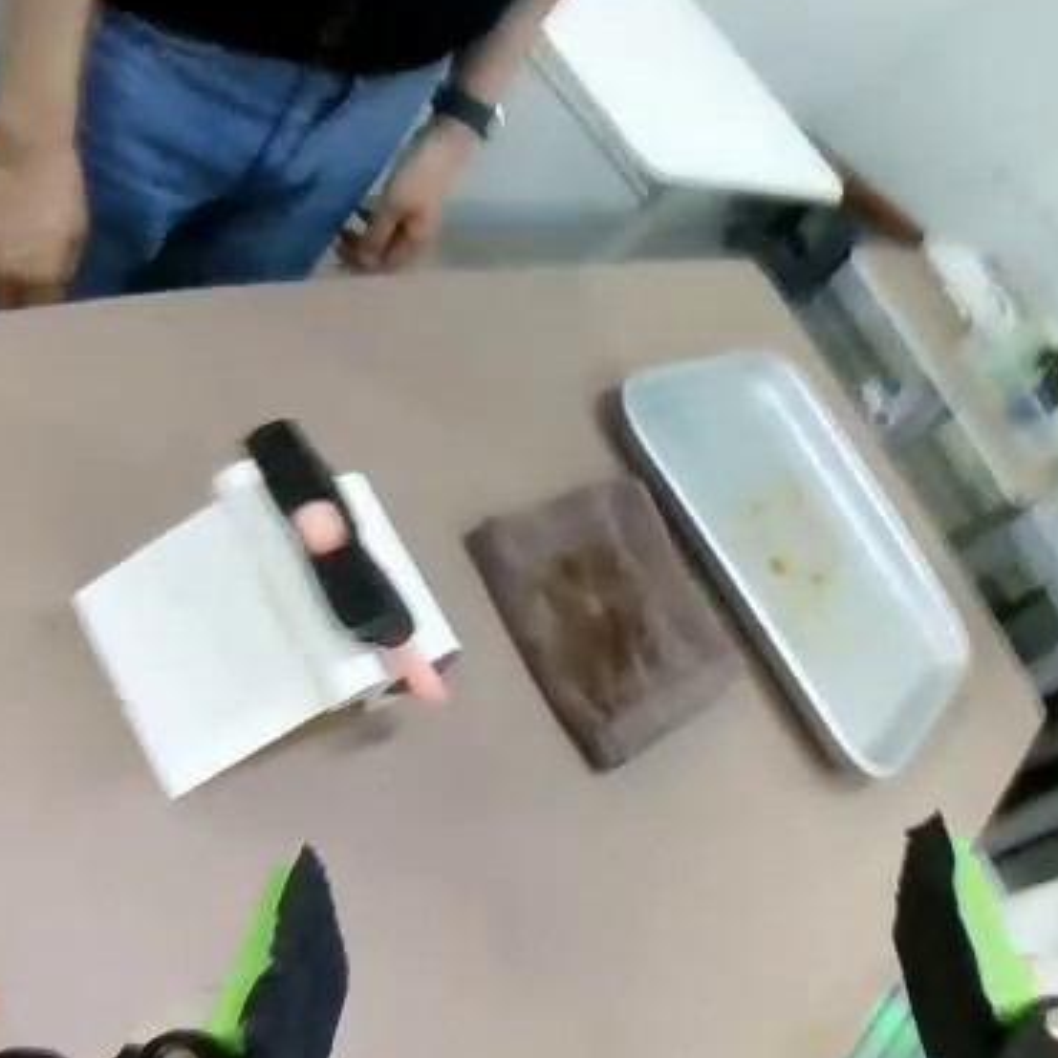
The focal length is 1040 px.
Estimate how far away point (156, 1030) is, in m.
0.37
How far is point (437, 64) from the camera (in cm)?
73.3
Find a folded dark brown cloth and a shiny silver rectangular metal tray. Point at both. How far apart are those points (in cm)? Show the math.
Folded dark brown cloth: at (600, 617), depth ≈ 63.8 cm
Shiny silver rectangular metal tray: at (855, 655), depth ≈ 82.3 cm
Difference across the image ≈ 22.8 cm
Depth difference = 82.3 - 63.8 = 18.5 cm
Total distance = √(difference across the image² + depth difference²) = √(22.8² + 18.5²) = 29.4 cm
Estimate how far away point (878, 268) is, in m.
2.00
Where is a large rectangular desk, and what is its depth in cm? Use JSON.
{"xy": [563, 1033], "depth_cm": 48.0}
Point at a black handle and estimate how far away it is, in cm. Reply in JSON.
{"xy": [339, 580], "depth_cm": 35.3}
